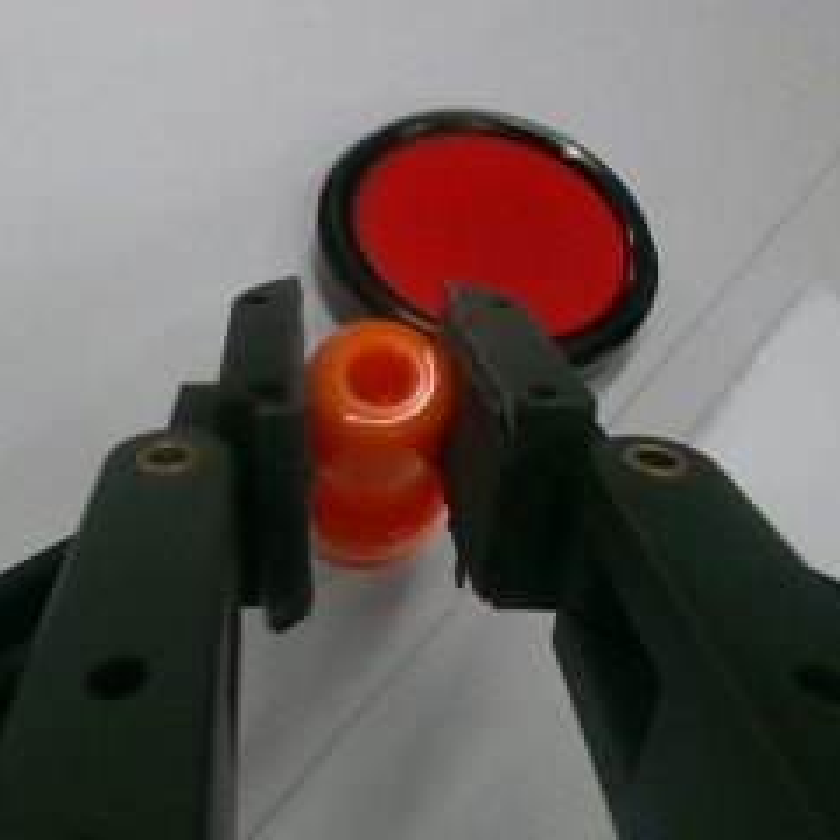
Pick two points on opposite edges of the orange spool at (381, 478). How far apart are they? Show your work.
True span: about 3.4 cm
Edge pixels: (381, 323), (381, 565)
Span in pixels = 565 - 323 = 242 px
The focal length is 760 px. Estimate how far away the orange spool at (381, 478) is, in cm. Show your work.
Distance = focal length * true span / span in pixels = 760 * 3.4 / 242 = 10.7 cm
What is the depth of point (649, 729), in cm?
7.0
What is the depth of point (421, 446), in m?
0.099
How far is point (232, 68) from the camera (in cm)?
18.5
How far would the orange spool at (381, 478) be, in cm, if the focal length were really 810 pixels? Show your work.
Distance = focal length * true span / span in pixels = 810 * 3.4 / 242 = 11.4 cm
